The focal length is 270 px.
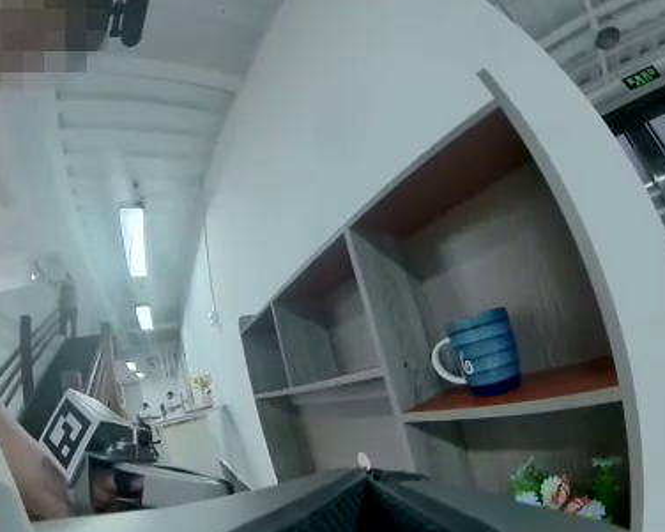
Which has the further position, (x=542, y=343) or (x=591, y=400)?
(x=542, y=343)

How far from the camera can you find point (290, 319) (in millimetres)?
631

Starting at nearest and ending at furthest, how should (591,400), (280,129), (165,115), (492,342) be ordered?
(591,400)
(492,342)
(280,129)
(165,115)

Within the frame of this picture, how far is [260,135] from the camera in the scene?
1.140 m

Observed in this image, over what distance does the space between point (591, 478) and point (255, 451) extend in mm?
1539

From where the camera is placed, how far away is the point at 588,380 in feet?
0.544

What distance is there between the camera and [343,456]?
603mm

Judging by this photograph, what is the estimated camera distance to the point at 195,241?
2.375m

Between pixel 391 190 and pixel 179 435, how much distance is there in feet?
5.652

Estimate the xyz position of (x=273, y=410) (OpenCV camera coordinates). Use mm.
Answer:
(-206, 465, 784)

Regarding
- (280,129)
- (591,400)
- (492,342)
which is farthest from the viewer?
(280,129)

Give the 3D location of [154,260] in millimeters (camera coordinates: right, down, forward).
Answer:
(-2026, -137, 2867)

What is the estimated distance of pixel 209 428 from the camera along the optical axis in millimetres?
1392

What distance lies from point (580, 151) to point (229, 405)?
2.023 meters

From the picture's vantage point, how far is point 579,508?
12.7 centimetres

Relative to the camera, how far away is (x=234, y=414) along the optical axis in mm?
1524

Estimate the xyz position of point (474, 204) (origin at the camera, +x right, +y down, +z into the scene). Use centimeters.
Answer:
(20.7, -10.0, 37.1)

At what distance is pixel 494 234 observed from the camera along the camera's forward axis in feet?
1.132

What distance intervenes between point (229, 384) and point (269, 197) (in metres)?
1.223

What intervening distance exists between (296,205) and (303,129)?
0.240 m

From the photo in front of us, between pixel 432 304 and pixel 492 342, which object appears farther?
pixel 432 304

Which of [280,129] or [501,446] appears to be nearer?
[501,446]

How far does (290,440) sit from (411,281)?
2.289 feet
